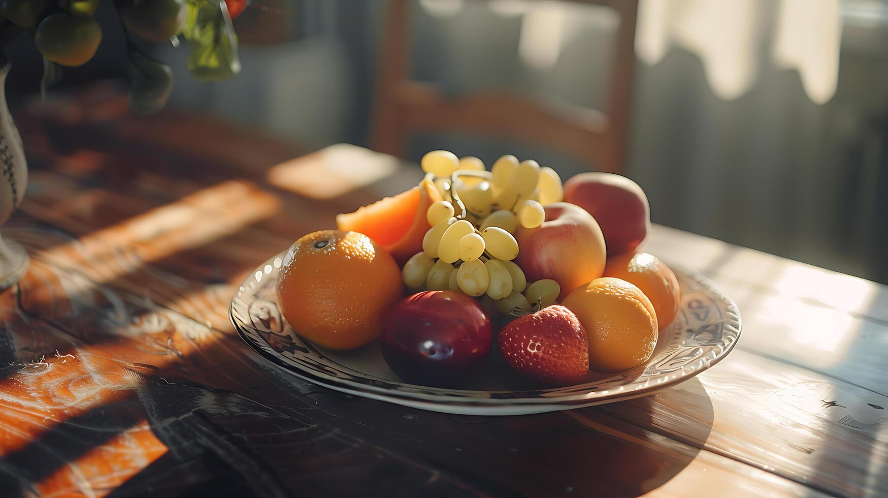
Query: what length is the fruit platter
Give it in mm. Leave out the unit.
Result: 304
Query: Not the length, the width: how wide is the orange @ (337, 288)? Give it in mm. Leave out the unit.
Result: 75
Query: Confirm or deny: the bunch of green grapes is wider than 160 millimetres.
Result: no
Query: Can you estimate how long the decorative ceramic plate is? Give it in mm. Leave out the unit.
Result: 286
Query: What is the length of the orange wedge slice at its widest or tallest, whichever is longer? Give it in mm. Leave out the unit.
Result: 71
